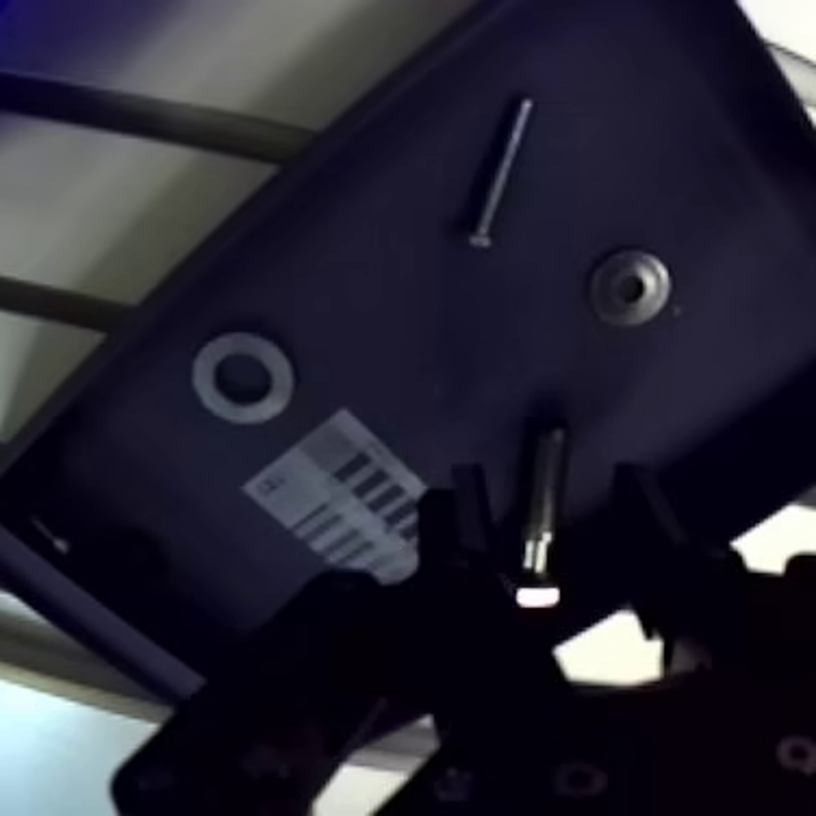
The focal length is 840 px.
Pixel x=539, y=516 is 0.016 metres above the tabletop.
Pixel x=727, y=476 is 0.017 metres above the tabletop.
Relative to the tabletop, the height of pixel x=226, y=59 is 0.000 metres.
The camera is 0.172 metres above the tabletop.
